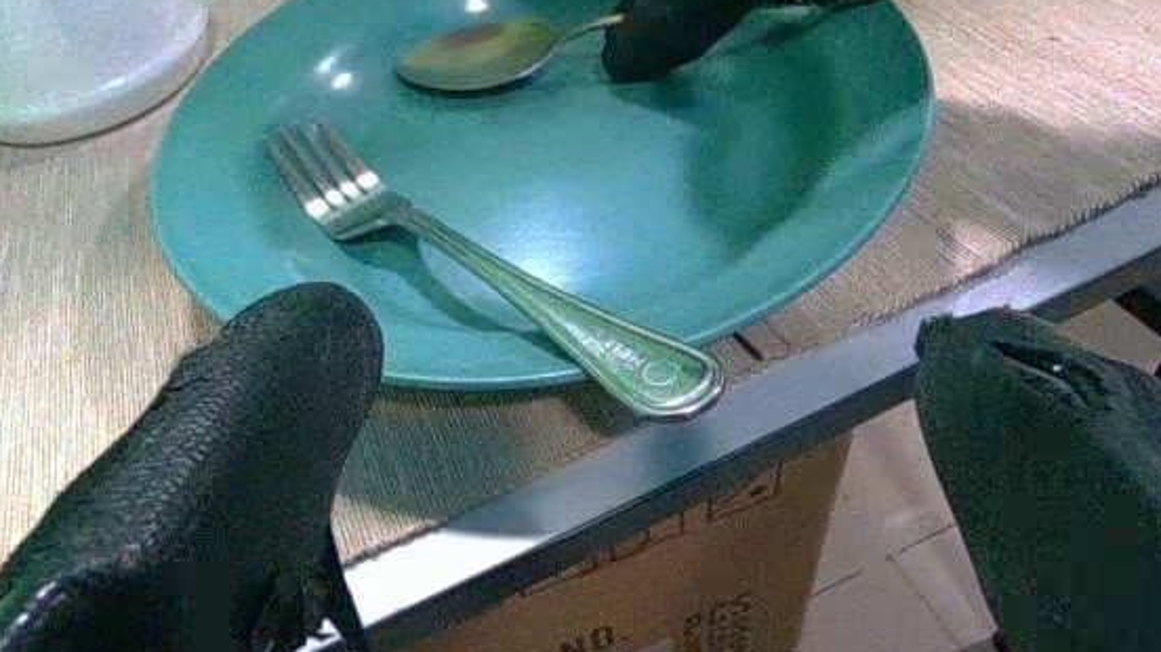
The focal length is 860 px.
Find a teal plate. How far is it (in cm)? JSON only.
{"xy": [737, 207], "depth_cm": 25.2}
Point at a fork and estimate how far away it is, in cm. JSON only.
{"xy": [476, 263], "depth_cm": 21.4}
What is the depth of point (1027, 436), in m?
0.079
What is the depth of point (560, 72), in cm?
31.2
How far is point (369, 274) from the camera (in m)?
0.247
